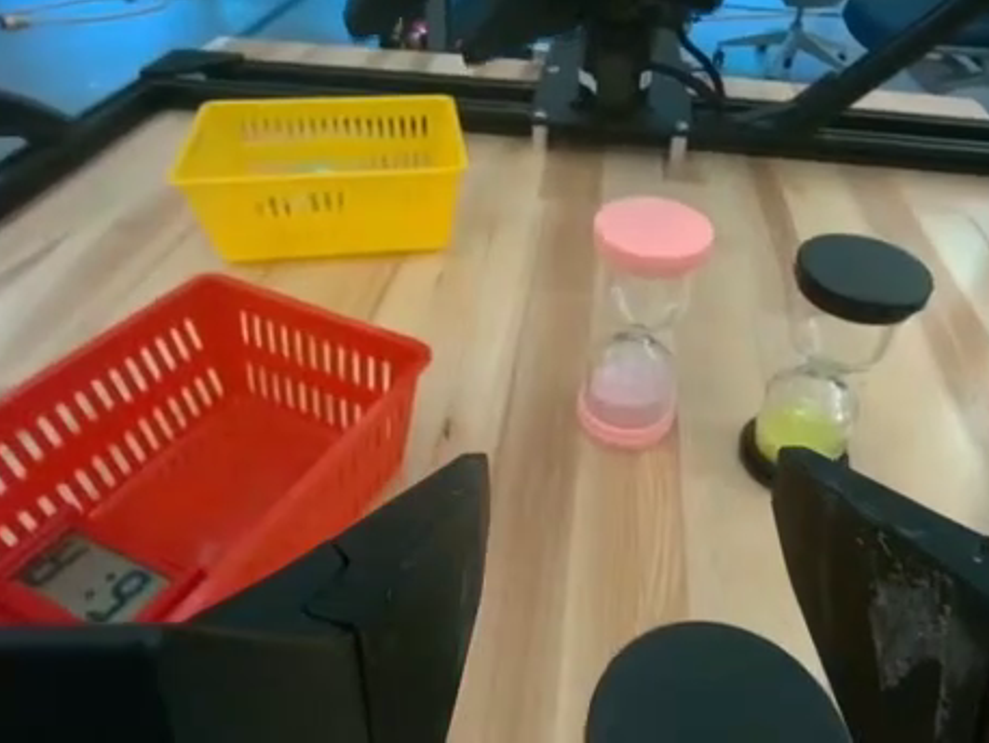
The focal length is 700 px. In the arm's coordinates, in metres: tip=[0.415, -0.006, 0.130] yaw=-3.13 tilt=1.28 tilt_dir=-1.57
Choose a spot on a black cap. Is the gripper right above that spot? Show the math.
Black cap: pixel (713, 690)
Where the gripper would land: (619, 630)
Offset right in the picture ≈ 0.016 m
Offset up in the picture ≈ -0.011 m
Picture right, in the arm's axes = (cos(yaw), sin(yaw)) = (cos(-3.13), sin(-3.13)) = (-1.000, -0.012)
Picture up, in the arm's axes = (-sin(yaw), cos(yaw)) = (0.012, -1.000)
Move = offset right × picture right + offset up × picture up = 0.016 × (-1.000, -0.012) + (-0.011) × (0.012, -1.000) = (-0.016, 0.011) m
New position = tip + move = (0.415, -0.006) + (-0.016, 0.011) = (0.399, 0.005) m
Length of the move = √((-0.016)² + 0.011²) = 0.019 m
Lined up (within 0.02 m)? 0.019 < 0.02, so yes
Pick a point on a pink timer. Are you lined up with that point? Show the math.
Pink timer: pixel (642, 320)
Where the gripper would land: (619, 630)
Offset right in the picture ≈ 0.018 m
Offset up in the picture ≈ 0.153 m
Picture right, in the arm's axes = (cos(yaw), sin(yaw)) = (cos(-3.13), sin(-3.13)) = (-1.000, -0.012)
Picture up, in the arm's axes = (-sin(yaw), cos(yaw)) = (0.012, -1.000)
Move = offset right × picture right + offset up × picture up = 0.018 × (-1.000, -0.012) + 0.153 × (0.012, -1.000) = (-0.016, -0.153) m
New position = tip + move = (0.415, -0.006) + (-0.016, -0.153) = (0.399, -0.159) m
Length of the move = √((-0.016)² + (-0.153)²) = 0.154 m
Lined up (within 0.02 m)? 0.154 ≥ 0.02, so no
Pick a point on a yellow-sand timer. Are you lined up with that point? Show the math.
Yellow-sand timer: pixel (830, 355)
Where the gripper would land: (619, 630)
Offset right in the picture ≈ 0.085 m
Offset up in the picture ≈ 0.129 m
Picture right, in the arm's axes = (cos(yaw), sin(yaw)) = (cos(-3.13), sin(-3.13)) = (-1.000, -0.012)
Picture up, in the arm's axes = (-sin(yaw), cos(yaw)) = (0.012, -1.000)
Move = offset right × picture right + offset up × picture up = 0.085 × (-1.000, -0.012) + 0.129 × (0.012, -1.000) = (-0.083, -0.130) m
New position = tip + move = (0.415, -0.006) + (-0.083, -0.130) = (0.332, -0.136) m
Length of the move = √((-0.083)² + (-0.130)²) = 0.154 m
Lined up (within 0.02 m)? 0.154 ≥ 0.02, so no
